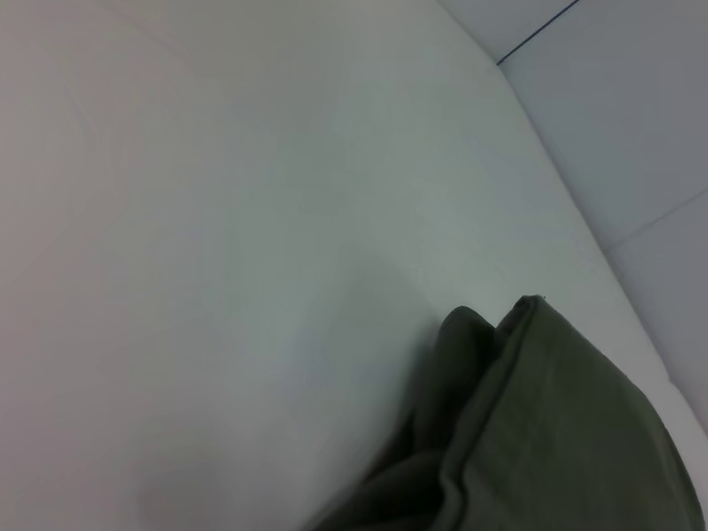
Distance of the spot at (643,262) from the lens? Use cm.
Maybe 91.0 centimeters.
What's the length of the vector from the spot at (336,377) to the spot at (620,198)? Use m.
The distance is about 0.782 meters.
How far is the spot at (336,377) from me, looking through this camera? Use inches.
Somewhere near 10.9 inches.
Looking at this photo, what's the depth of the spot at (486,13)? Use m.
Roughly 1.051 meters from the viewpoint.
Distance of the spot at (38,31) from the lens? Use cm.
Looks like 25.5 centimeters.
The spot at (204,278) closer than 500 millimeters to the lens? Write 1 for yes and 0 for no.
1
